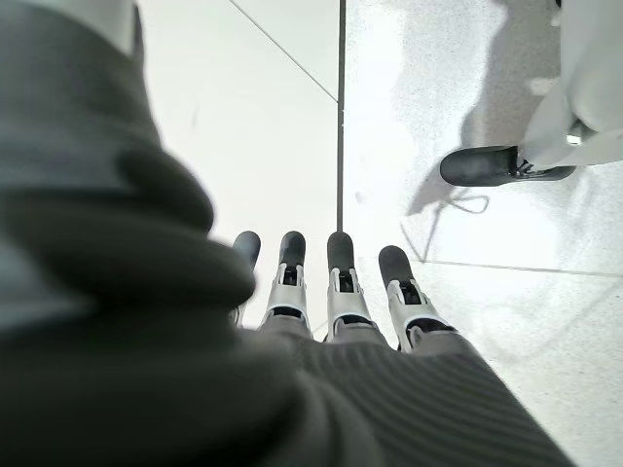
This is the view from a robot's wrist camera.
Query: Is the spot at <476, 333> at less than 9 in from the camera?
Result: no
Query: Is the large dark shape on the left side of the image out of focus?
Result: Yes, it is blurred.
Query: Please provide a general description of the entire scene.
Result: The photograph shows a robotic hand with dark-tipped, jointed fingers extending over pale surfaces divided by thin lines. A blurred dark grey form fills much of the left side, close to the camera. At the upper right, a white mechanical part with a dark tip is visible against a speckled light surface.
Query: Compute the depth of the spot at <261, 130> in camera coordinates. (Unit: inches) Digits only.
Result: 13.6
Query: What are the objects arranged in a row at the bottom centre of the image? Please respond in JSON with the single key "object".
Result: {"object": "robotic fingers"}
Query: The pale floor seen at <516, 326> — depth? (Unit: inches) Digits only.
Result: 19.0
Query: depth of the spot at <272, 217>
(Unit: inches) Digits only.
Result: 14.5
